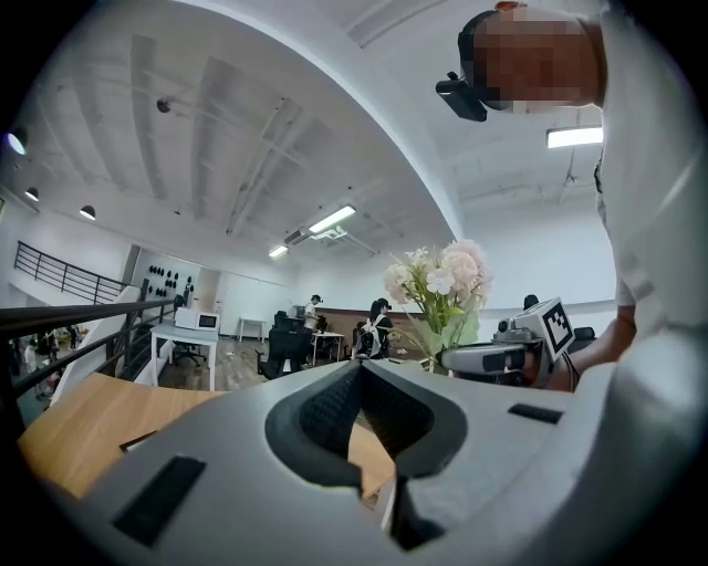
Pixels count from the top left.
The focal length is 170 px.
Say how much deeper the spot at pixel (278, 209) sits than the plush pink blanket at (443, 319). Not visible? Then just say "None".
None
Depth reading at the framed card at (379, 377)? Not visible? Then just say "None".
None
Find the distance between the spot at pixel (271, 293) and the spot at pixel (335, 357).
309 centimetres
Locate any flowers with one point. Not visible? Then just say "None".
(443, 281)
